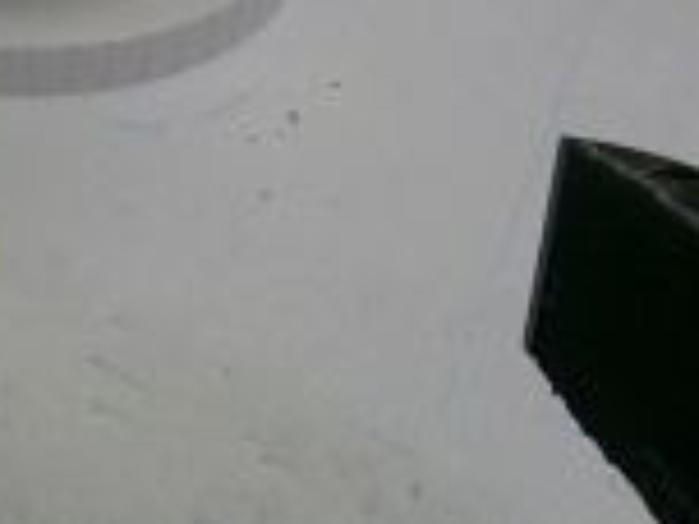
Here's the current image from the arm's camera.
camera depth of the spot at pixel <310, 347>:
208mm.
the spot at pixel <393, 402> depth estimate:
204mm.
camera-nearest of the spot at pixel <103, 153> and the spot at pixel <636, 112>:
The spot at pixel <103, 153>.
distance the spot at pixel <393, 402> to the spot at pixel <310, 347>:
19mm.
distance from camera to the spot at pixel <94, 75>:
244mm.
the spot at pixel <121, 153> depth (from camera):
234mm.
